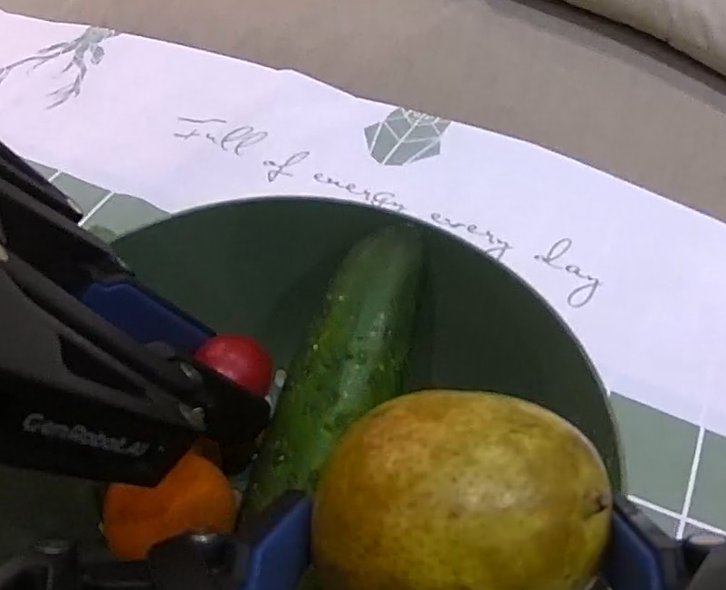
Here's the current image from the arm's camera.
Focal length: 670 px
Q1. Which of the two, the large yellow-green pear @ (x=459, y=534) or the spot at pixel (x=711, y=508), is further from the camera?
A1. spot at pixel (x=711, y=508)

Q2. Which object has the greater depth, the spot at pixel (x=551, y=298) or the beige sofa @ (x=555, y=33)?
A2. beige sofa @ (x=555, y=33)

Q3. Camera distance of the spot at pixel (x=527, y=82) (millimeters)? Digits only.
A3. 460

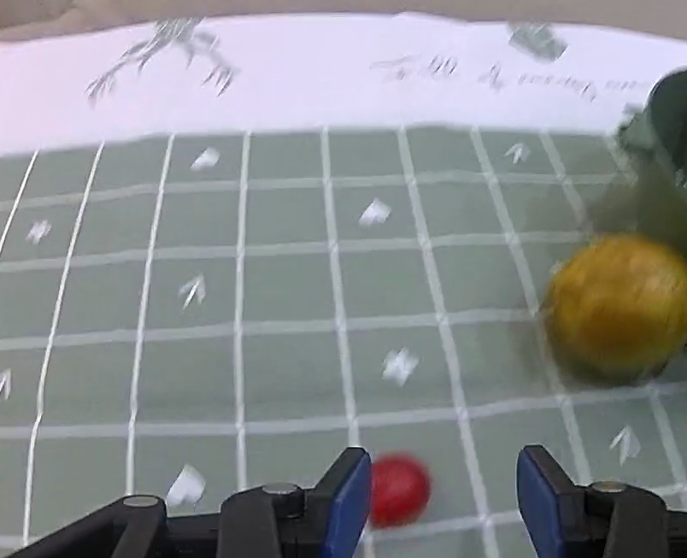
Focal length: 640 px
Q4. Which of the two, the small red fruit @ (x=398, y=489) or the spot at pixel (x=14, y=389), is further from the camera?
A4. spot at pixel (x=14, y=389)

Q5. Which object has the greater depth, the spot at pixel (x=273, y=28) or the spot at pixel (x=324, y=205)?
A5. spot at pixel (x=273, y=28)

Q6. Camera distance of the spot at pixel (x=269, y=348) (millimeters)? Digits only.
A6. 292

